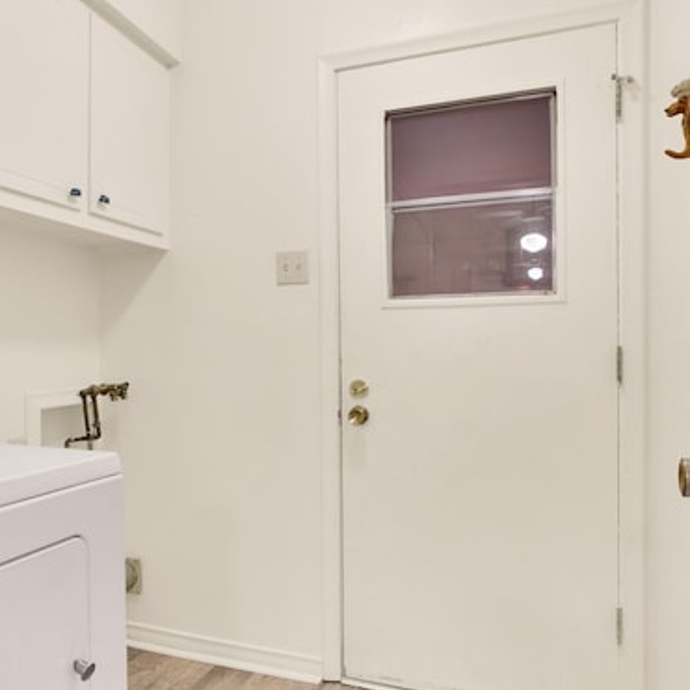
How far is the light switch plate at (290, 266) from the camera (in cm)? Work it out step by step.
Edges: (292, 250), (292, 285)
Real span: about 12.1 cm
Span in pixels = 285 - 250 = 35 px
Focal length: about 600 px
Distance = focal length * real span / span in pixels = 600 * 12.1 / 35 = 207.4 cm
